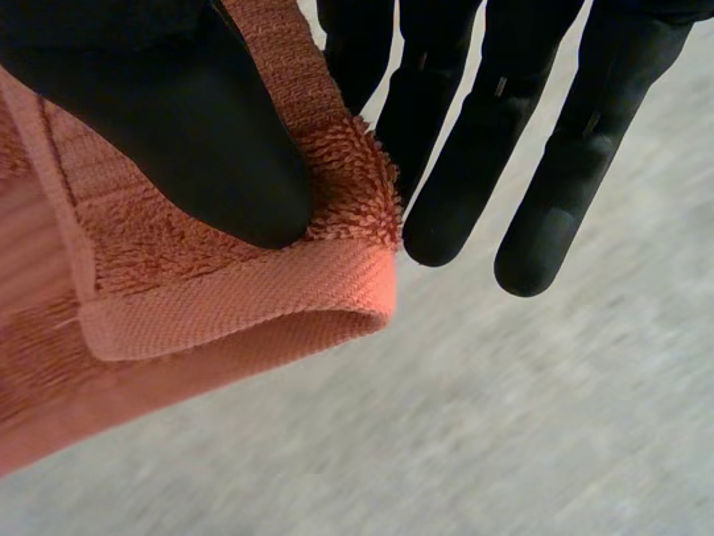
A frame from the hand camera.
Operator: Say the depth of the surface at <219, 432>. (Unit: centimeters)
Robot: 53.4 cm
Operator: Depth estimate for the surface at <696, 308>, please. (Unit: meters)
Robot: 0.712 m
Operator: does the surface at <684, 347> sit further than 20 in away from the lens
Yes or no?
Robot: Yes
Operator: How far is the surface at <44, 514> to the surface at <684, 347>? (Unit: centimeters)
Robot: 79.8 cm
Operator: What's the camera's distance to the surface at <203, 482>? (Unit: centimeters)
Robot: 53.3 cm
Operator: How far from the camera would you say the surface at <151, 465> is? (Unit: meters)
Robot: 0.517 m
